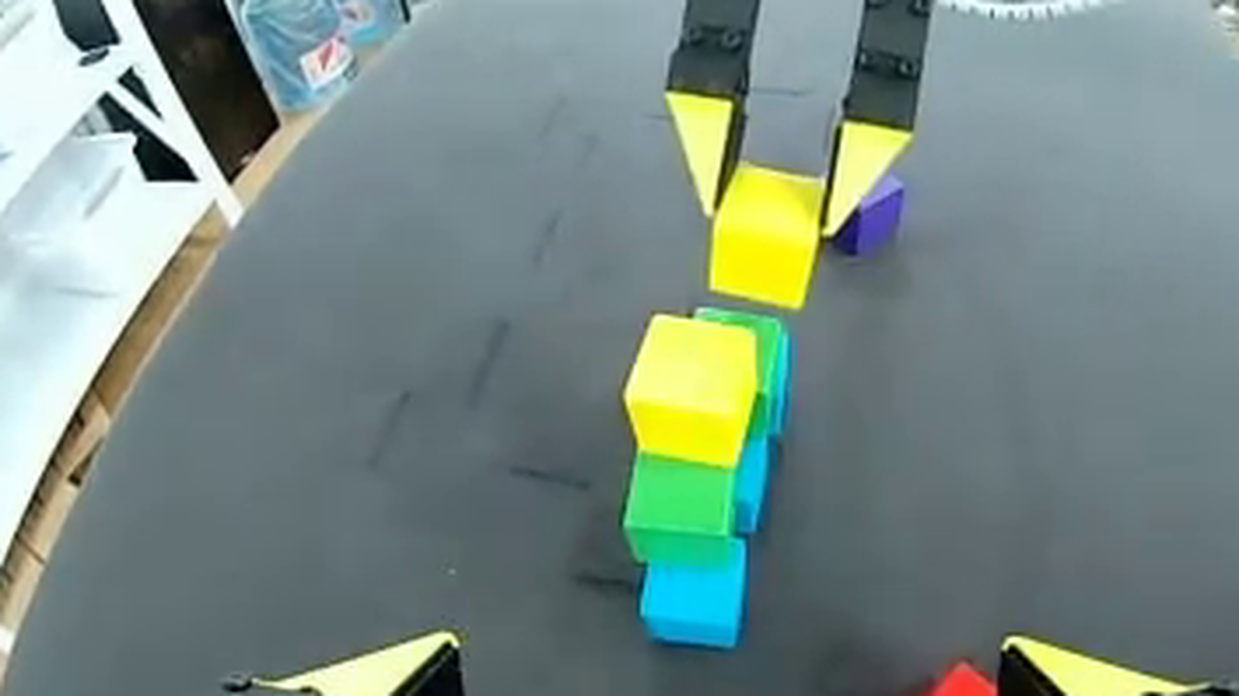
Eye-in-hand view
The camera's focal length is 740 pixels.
Suppose someone insists the purple cube at pixel (876,222) is not farther from the camera than the blue cube at pixel (687,606). Are they wrong or right?
Wrong
In a list sorted by increasing x-coordinate, would an object exactly at the image centre come before or after the purple cube at pixel (876,222)?
Before
After turning the image a quarter turn clockwise, would the blue cube at pixel (687,606) sit above or below the purple cube at pixel (876,222)?
Above
Would the yellow cube at pixel (687,396) need a longer hook than the purple cube at pixel (876,222) to pull it in to the camera?
No
